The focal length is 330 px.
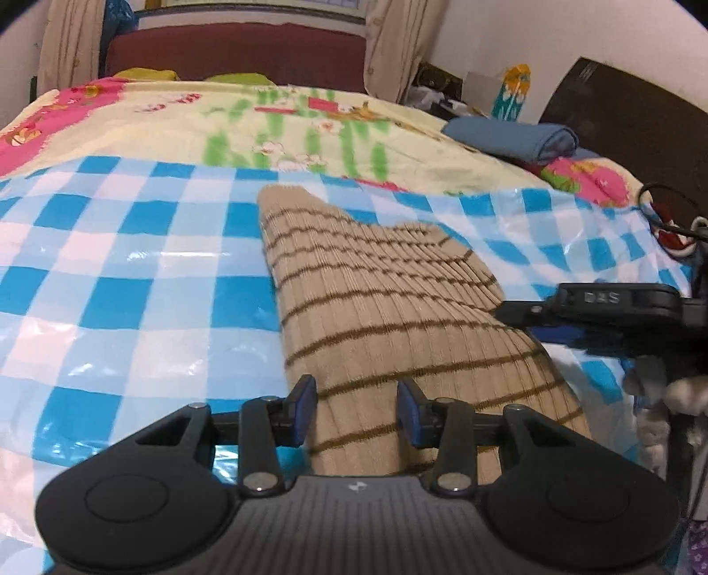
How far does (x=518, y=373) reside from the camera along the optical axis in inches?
7.36

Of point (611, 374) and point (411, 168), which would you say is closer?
point (611, 374)

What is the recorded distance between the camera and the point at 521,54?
4.043ft

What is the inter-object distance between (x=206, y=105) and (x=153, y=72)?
1.20 meters

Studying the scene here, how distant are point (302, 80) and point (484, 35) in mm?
1207

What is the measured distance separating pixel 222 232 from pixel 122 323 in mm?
132

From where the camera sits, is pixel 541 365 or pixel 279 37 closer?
pixel 541 365

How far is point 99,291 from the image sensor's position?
206mm

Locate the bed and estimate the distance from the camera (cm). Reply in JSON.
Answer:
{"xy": [248, 119], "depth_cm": 47.1}

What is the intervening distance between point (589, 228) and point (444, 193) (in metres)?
0.27

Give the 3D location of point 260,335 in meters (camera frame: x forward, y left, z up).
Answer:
(0.225, 0.067, -0.021)

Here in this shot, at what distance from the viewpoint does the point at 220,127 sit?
1.457 ft

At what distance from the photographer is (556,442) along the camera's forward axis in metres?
0.07

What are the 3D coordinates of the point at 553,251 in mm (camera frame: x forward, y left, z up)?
(460, -316, 88)

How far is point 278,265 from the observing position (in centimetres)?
22.8

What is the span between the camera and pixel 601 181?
59.1 centimetres

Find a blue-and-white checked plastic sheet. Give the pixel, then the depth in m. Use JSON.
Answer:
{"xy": [132, 274], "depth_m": 0.229}

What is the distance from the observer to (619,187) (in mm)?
565

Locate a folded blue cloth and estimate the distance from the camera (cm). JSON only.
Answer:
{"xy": [513, 137], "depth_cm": 71.1}

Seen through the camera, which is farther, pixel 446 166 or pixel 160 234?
pixel 446 166
